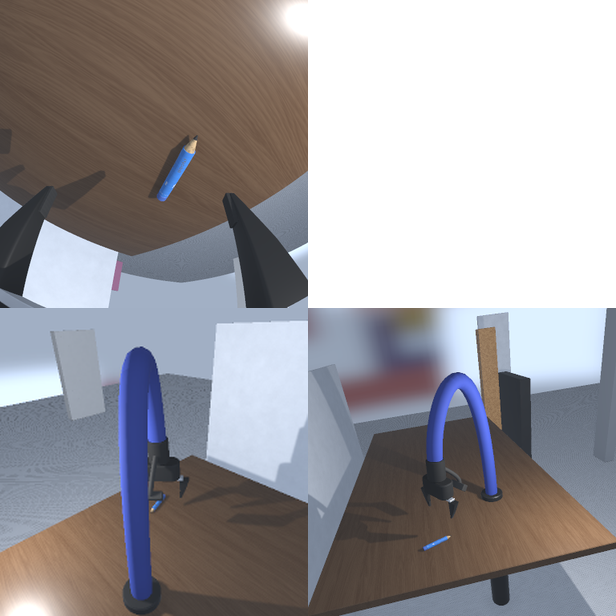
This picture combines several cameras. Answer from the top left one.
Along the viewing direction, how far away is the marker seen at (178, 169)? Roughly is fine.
18 cm

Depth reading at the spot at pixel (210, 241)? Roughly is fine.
182 cm

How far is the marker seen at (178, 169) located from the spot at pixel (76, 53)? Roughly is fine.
15 cm

